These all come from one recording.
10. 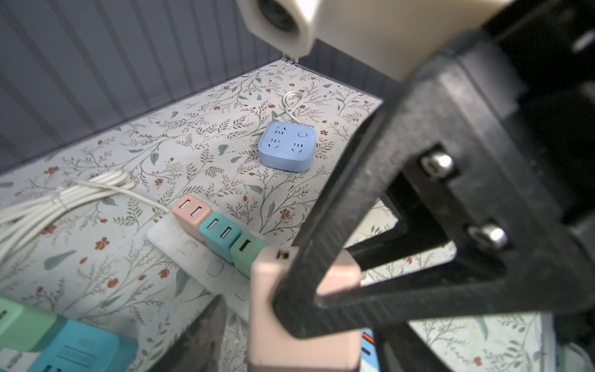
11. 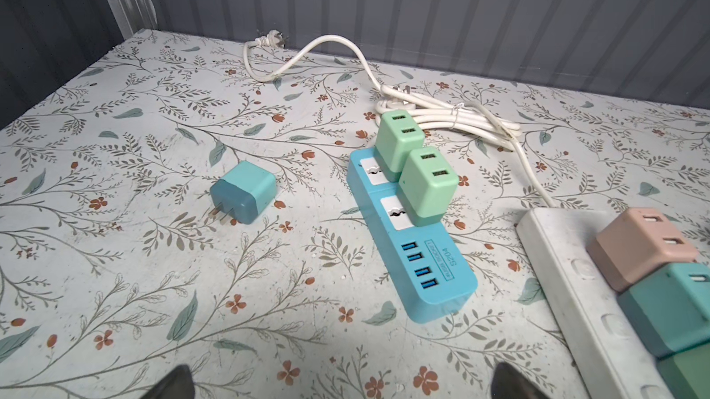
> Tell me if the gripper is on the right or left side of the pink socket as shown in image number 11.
left
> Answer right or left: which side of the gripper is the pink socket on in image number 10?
left
